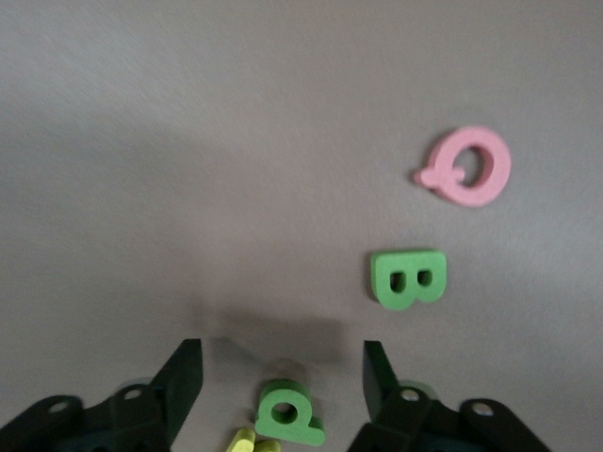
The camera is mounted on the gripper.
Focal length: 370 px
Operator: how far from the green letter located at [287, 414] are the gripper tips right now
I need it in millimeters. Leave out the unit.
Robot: 24
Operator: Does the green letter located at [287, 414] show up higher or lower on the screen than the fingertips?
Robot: lower
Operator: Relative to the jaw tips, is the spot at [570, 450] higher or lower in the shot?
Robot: lower
